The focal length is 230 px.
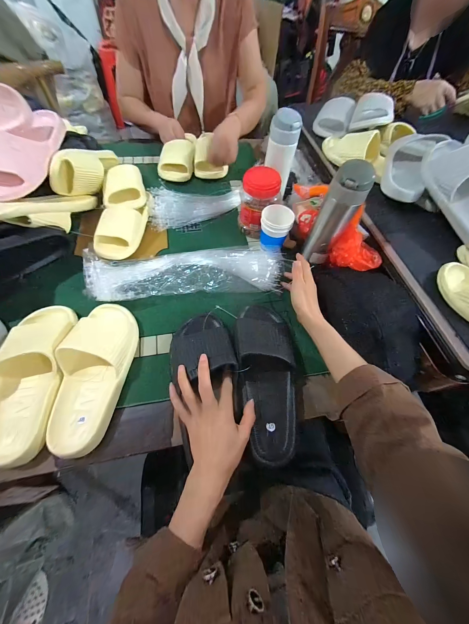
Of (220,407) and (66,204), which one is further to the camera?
(66,204)

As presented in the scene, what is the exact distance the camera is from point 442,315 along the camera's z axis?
1.275 feet

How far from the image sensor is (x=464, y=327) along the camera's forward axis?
371mm

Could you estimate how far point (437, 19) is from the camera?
2.567 feet

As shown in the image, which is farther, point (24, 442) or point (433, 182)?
point (433, 182)

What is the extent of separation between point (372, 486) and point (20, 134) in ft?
2.964

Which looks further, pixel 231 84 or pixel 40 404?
pixel 231 84

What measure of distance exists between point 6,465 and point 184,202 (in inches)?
24.62

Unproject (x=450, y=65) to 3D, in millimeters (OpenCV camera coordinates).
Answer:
(872, -995, 916)

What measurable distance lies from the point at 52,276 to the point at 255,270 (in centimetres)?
46.9

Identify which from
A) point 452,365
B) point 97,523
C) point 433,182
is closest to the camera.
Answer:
point 452,365

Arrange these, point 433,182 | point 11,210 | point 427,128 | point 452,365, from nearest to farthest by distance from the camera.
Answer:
point 452,365
point 11,210
point 433,182
point 427,128

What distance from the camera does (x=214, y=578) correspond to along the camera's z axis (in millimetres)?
239

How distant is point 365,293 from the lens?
42.5 centimetres

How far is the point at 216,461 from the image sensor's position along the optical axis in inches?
12.16

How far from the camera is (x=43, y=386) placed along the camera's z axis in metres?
0.362

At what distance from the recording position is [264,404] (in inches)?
15.10

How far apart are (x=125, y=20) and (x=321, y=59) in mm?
971

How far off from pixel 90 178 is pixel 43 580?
48.77 inches

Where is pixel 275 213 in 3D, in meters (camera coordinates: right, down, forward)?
(0.093, -0.225, 0.518)

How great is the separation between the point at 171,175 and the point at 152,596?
2.870 ft

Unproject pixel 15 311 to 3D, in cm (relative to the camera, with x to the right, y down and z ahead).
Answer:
(-44.6, -0.1, 46.3)

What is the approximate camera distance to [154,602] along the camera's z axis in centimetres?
24.2
